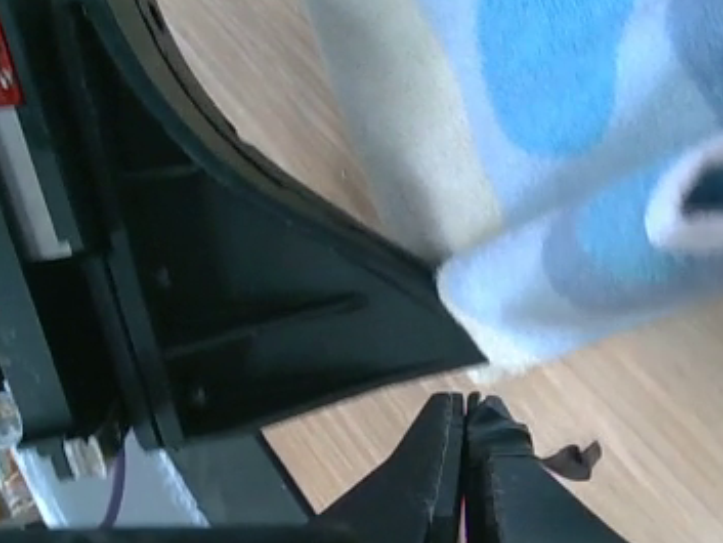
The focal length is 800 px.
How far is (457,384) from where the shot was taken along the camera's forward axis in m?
0.238

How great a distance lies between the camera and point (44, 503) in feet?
1.483

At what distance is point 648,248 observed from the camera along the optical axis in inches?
5.56

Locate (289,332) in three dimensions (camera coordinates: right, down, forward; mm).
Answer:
(-16, 15, 191)

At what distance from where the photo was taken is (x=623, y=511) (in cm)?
19.2

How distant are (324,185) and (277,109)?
1.37 inches

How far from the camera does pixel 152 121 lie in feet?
0.566

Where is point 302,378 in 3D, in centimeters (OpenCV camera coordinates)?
(-1.4, 2.6, 19.4)

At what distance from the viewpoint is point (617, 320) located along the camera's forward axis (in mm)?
162

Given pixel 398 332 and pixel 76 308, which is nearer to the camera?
pixel 76 308

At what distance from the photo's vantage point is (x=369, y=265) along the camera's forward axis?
0.620 ft

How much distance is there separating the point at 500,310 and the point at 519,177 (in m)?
0.030

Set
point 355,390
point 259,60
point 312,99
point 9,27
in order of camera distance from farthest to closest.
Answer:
point 259,60 > point 312,99 > point 355,390 > point 9,27

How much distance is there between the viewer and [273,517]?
0.380 m

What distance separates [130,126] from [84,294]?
0.035m

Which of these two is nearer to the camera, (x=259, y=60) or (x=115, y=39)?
(x=115, y=39)

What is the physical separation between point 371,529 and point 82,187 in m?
0.105

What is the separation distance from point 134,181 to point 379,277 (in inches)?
2.24

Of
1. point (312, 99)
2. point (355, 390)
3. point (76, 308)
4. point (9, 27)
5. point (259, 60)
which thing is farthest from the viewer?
point (259, 60)

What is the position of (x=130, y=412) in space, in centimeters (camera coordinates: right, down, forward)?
(-4.9, 3.1, 18.0)

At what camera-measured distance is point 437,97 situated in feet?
0.626

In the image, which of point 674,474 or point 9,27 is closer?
point 9,27

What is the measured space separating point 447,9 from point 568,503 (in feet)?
0.412
